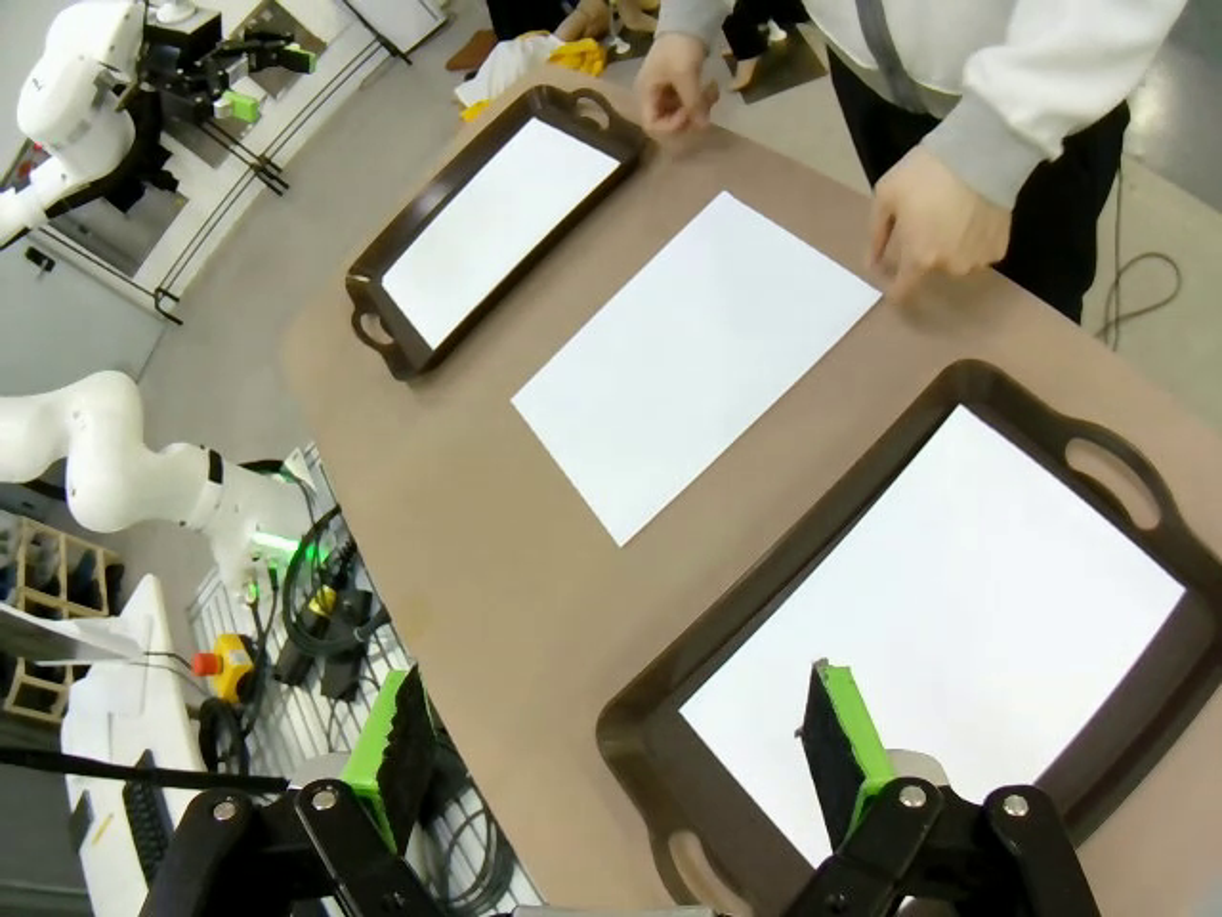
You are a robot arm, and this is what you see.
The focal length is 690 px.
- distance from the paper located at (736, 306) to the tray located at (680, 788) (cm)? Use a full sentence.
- The paper located at (736, 306) and the tray located at (680, 788) are 39.4 centimeters apart.
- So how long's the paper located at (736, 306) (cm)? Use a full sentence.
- The estimated length of the paper located at (736, 306) is 29.4 centimeters.
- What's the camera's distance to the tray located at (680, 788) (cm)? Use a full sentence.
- Relative to the camera, the tray located at (680, 788) sits at a depth of 45.2 centimeters.
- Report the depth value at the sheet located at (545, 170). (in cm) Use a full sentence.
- Seen from the camera, the sheet located at (545, 170) lies at a depth of 78.0 centimeters.
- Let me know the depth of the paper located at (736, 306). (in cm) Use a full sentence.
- The camera is separated from the paper located at (736, 306) by 58.1 centimeters.
